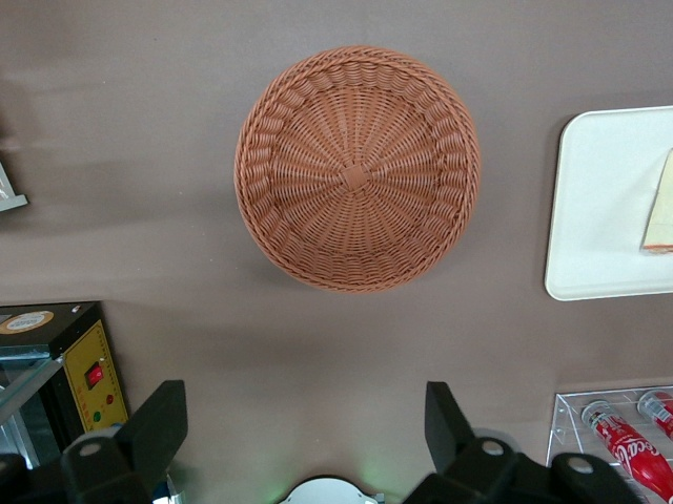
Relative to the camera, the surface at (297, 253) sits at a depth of five hundred thirty-seven millimetres.
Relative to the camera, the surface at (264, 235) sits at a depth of five hundred seven millimetres.
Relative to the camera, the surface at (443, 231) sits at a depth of five hundred nineteen millimetres.
